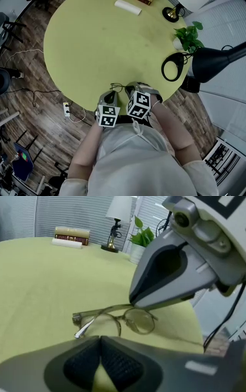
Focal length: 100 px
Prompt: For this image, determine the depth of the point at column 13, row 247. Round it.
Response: 22 centimetres

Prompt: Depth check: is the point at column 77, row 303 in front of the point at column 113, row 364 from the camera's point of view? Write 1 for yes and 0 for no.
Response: 0

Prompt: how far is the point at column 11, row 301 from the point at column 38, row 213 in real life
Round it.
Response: 128 centimetres

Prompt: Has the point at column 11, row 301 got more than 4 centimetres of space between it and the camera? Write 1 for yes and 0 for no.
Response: 1

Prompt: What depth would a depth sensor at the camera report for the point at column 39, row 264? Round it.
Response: 20 centimetres

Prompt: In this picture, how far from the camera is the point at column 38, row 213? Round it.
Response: 60 centimetres

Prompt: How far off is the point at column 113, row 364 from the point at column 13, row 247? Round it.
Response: 56 centimetres

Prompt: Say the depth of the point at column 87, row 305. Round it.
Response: 16 centimetres

